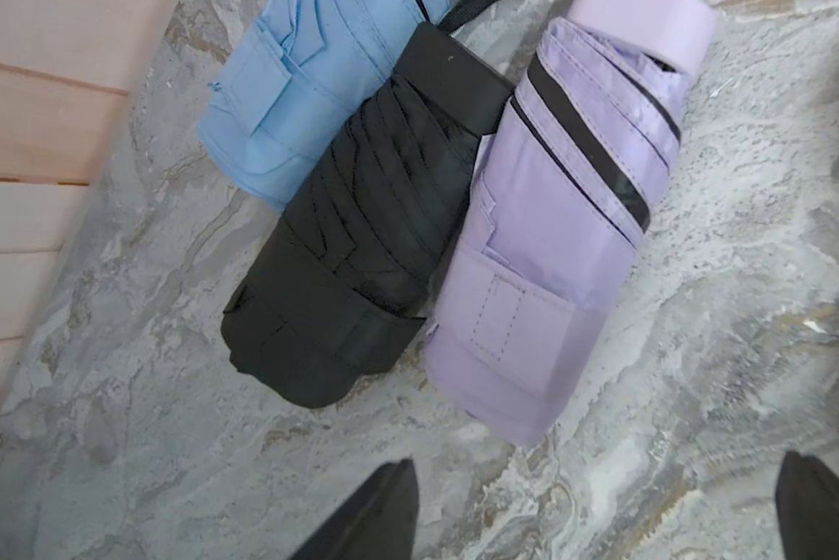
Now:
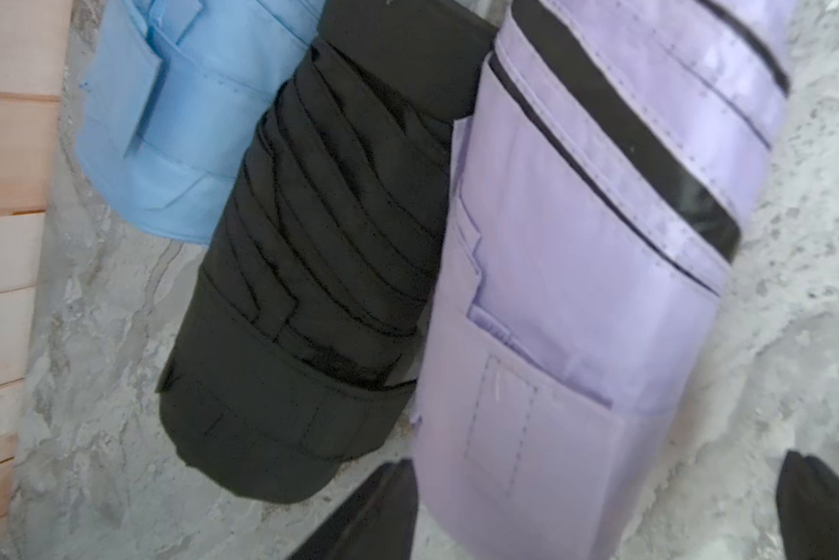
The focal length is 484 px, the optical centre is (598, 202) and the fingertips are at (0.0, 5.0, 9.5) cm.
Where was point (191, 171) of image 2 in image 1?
[287, 151]
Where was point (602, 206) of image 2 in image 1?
[573, 186]
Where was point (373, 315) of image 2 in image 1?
[408, 260]
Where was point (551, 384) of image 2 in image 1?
[533, 288]
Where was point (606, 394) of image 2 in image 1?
[565, 295]
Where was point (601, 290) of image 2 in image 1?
[567, 234]
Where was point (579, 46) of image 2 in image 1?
[567, 98]
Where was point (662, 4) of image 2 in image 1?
[614, 82]
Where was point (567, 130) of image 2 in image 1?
[556, 144]
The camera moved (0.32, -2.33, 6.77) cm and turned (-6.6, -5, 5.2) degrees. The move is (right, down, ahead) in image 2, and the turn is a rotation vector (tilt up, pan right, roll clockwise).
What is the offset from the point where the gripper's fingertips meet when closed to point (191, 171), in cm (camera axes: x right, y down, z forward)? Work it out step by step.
Same point in image 1: (287, 151)
Lens distortion: small
Without the rotation = (287, 151) rotated by (6.6, 5, -5.2) degrees = (334, 124)
Shift in x = 334 − 191 = 143 px
Pixels from centre = 334 − 598 = -264 px
Depth = (focal length × move right − pixels from centre × move ahead) ÷ shift = (484 × 0.32 − (-264) × 6.77) ÷ 143 = (154.88 − (-1787.28)) ÷ 143 = 1942.16 ÷ 143 = 13.6 cm
Right of the camera = (x − centre x) × depth ÷ focal length = (191 − 598) × 13.6 ÷ 484 = -11.4 cm
Down from the camera = (y − centre y) × depth ÷ focal length = (171 − 202) × 13.6 ÷ 484 = -0.9 cm
From the fingertips = (right, down, depth) − fingertips = (-11.4, -0.9, 13.6) − (0.0, 5.0, 9.5) = (-11.4, -5.9, 4.1) cm
Between the fingers? no
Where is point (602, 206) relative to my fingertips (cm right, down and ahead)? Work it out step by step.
Same point in image 1: (573, 186)
Lens distortion: small
Without the rotation = (573, 186) rotated by (6.6, 5, -5.2) degrees = (611, 130)
Shift in y = 130 − 206 = -76 px
Pixels from centre = 130 − 202 = -72 px
Depth = (focal length × move down − pixels from centre × move ahead) ÷ shift = (484 × (-2.33) − (-72) × 6.77) ÷ (-76) = (-1127.72 − (-487.44)) ÷ (-76) = -640.28 ÷ (-76) = 8.4 cm
Right of the camera = (x − centre x) × depth ÷ focal length = (602 − 598) × 8.4 ÷ 484 = 0.1 cm
Down from the camera = (y − centre y) × depth ÷ focal length = (206 − 202) × 8.4 ÷ 484 = 0.1 cm
From the fingertips = (right, down, depth) − fingertips = (0.1, 0.1, 8.4) − (0.0, 5.0, 9.5) = (0.1, -4.9, -1.1) cm
Between the fingers? no
